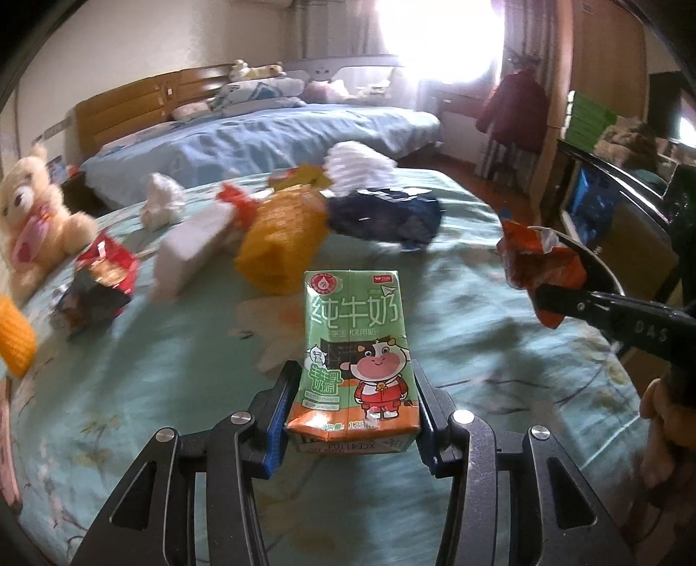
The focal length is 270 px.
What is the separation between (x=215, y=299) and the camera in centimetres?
18.3

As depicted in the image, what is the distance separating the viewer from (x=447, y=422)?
7.4 cm

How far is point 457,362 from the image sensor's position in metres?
0.152

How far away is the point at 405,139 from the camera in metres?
1.064

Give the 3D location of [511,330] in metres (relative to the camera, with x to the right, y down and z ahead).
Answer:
(0.117, 0.023, 0.172)

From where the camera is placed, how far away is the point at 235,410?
4.93 inches

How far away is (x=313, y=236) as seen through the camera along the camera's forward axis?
0.588ft

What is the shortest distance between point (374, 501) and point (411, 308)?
12.8 cm

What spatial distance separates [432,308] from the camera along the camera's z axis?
187 millimetres

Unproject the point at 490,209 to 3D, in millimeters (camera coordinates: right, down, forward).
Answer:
(190, -124, 323)

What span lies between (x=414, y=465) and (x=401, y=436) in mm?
47

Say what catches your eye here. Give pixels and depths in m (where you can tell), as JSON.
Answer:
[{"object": "yellow bag", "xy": [283, 235], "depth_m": 0.159}, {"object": "green milk carton", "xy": [355, 348], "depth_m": 0.103}, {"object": "red snack packet", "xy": [105, 279]}, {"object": "teddy bear", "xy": [35, 218]}, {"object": "white tissue pack", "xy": [192, 248], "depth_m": 0.162}]

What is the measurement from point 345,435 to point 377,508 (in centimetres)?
5.4

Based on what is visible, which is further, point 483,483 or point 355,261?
point 355,261

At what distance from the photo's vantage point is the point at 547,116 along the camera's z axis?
48.65 inches

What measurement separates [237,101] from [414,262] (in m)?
1.786

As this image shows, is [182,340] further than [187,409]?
Yes

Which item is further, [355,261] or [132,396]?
[355,261]
